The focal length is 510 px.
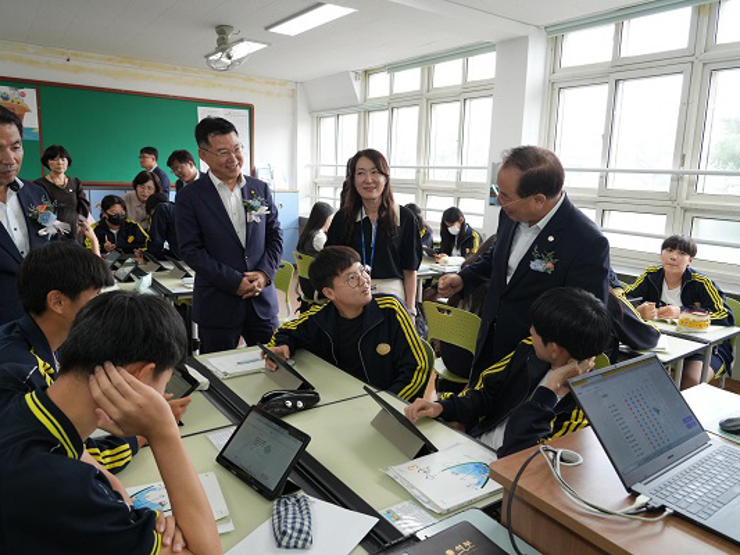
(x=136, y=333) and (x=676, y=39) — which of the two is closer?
(x=136, y=333)

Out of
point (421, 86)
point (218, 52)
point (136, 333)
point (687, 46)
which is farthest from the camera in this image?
point (421, 86)

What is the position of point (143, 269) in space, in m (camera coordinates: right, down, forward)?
(-1.76, -0.06, 4.06)

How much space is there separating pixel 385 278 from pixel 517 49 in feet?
11.6

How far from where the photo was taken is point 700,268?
4342 mm

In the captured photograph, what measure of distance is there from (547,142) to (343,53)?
2909 mm

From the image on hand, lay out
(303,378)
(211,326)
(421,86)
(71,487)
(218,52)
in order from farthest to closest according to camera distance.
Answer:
(421,86), (218,52), (211,326), (303,378), (71,487)

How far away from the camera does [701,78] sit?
4.20 meters

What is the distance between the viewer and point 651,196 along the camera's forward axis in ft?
15.1

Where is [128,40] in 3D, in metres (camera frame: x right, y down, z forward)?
(-2.97, -2.91, 6.41)

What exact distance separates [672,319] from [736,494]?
7.58 feet

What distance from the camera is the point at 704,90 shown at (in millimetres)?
4203

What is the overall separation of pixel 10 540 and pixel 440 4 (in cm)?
464

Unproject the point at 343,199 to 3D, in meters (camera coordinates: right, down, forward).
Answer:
(-0.14, -0.43, 2.81)

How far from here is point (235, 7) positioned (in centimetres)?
493

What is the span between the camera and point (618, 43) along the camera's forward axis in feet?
15.6

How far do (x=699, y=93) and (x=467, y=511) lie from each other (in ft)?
14.8

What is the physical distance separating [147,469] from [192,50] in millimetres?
6681

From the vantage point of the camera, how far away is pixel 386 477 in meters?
1.25

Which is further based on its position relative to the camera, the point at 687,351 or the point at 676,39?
the point at 676,39

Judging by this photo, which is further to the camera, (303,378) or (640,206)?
(640,206)

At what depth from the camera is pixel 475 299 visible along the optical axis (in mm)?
2963

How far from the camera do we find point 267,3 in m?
4.77
